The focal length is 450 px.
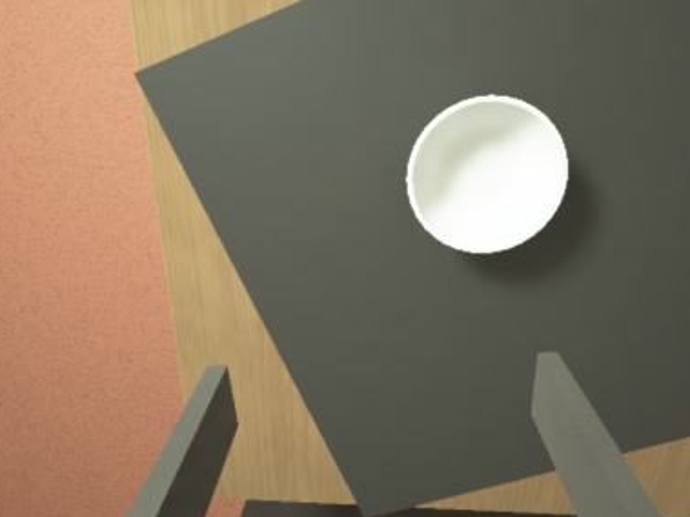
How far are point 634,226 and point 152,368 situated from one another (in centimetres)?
147.7

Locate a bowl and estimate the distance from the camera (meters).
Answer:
(487,173), 0.314 meters

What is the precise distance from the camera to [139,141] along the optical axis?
1.219 metres

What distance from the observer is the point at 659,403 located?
376mm

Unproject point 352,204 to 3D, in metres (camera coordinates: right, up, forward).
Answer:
(0.006, 0.040, 0.338)

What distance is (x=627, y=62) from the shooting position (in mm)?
280

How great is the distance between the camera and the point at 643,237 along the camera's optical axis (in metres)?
0.323

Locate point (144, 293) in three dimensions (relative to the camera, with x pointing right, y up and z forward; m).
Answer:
(-0.585, -0.102, 1.395)

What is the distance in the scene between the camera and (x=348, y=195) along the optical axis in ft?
1.100

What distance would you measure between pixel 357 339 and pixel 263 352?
0.269ft

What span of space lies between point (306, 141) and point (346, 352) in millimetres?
177

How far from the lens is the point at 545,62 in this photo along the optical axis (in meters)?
0.286

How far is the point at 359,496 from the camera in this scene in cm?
44.7

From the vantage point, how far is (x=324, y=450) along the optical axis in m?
0.431
